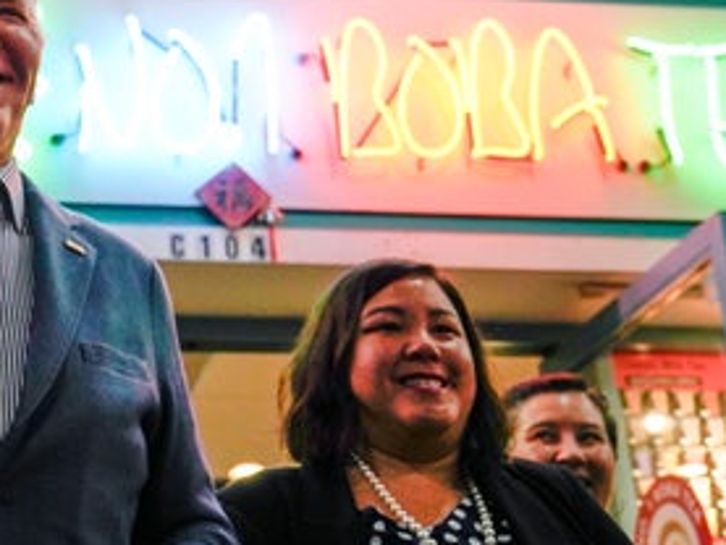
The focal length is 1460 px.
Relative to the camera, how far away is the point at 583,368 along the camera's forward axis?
4.85m

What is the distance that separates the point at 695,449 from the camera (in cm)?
476

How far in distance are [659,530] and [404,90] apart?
1616 millimetres

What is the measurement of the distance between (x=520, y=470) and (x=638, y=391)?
8.69 feet

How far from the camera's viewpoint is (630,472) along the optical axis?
472cm

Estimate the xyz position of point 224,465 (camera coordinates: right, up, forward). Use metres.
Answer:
(-0.51, -0.71, 5.37)

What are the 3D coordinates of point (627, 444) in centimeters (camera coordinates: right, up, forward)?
(84, -55, 470)

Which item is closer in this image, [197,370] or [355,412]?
[355,412]

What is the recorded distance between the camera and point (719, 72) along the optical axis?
5.12 metres

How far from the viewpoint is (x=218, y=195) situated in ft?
14.7

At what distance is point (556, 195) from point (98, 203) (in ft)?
4.81

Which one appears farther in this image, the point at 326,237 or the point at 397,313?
the point at 326,237

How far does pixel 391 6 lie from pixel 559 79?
61 cm

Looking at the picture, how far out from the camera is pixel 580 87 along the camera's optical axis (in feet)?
16.3

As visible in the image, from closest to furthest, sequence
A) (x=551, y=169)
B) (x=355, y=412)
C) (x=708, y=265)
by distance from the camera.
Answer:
(x=355, y=412) < (x=708, y=265) < (x=551, y=169)

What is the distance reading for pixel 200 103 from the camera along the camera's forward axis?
465cm

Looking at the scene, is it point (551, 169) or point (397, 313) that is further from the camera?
point (551, 169)

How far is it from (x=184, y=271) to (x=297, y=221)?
0.39 meters

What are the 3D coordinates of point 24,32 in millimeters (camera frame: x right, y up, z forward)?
(-370, 261, 1608)

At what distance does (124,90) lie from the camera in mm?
4611

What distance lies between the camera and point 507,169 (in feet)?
15.7

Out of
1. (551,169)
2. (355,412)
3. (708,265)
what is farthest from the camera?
(551,169)

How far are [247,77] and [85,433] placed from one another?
3427 millimetres
